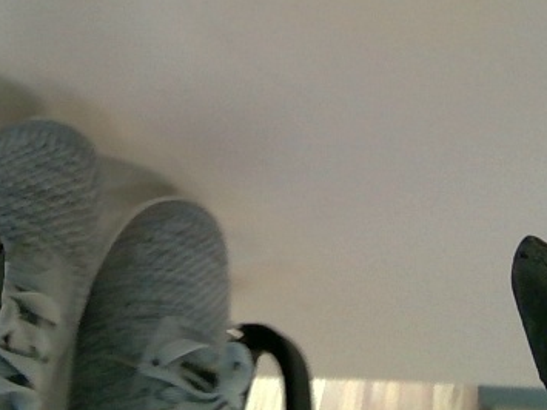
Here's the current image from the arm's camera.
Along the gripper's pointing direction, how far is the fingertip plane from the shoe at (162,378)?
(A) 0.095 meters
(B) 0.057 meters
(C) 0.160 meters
(A)
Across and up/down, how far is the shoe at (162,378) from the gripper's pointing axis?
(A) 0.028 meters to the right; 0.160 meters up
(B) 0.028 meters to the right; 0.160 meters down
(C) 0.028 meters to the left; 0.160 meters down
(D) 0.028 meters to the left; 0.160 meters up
(C)
